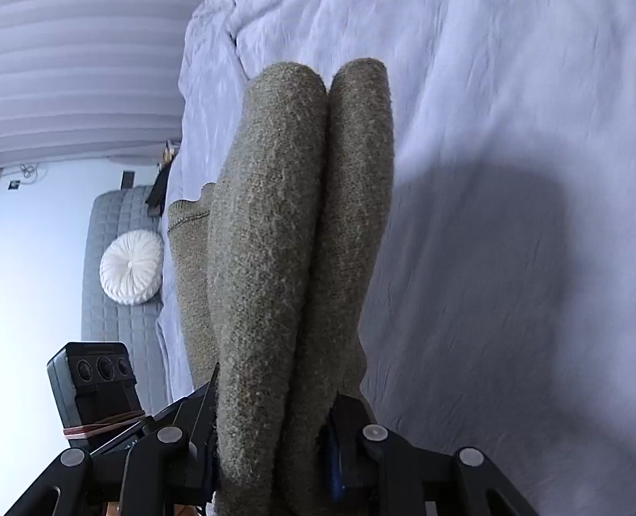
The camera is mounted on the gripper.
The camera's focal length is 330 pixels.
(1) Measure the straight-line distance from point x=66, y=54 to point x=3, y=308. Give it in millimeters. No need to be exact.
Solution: 1471 millimeters
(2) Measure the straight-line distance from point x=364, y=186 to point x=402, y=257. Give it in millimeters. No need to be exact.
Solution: 139 millimeters
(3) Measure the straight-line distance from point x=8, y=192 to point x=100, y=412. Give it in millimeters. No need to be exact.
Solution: 2396 millimeters
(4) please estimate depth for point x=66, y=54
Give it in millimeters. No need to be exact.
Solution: 1094 millimeters
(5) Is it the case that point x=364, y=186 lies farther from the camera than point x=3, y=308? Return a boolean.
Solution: False
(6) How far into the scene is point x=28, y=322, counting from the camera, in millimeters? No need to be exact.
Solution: 1219 millimeters
